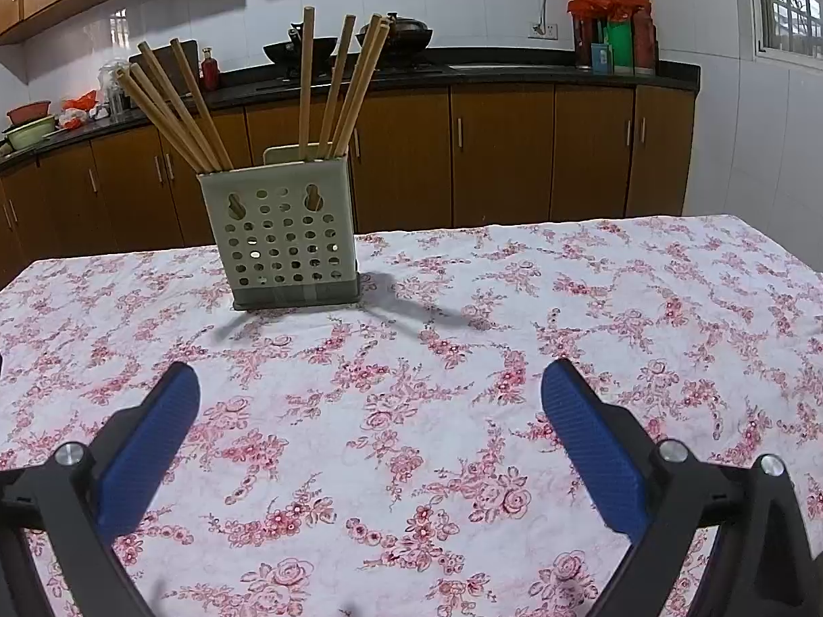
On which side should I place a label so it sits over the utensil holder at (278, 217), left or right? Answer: left
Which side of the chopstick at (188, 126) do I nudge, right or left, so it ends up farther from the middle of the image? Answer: right
